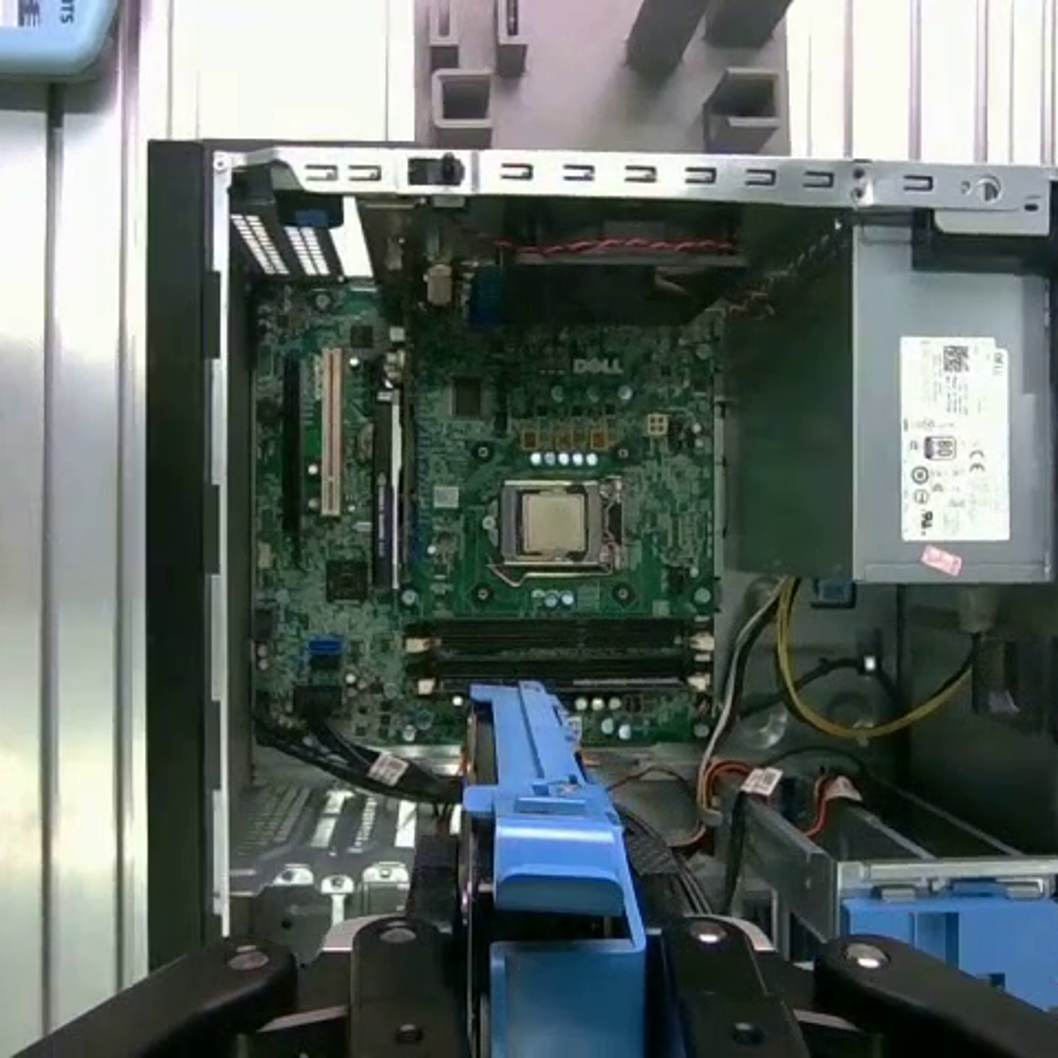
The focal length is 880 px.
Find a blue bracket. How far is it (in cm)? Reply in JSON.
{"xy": [565, 997], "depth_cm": 11.5}
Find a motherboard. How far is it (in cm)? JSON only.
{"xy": [488, 497], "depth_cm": 46.5}
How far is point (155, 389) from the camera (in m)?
0.301
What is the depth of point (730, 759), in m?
0.449
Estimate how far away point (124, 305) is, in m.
0.475
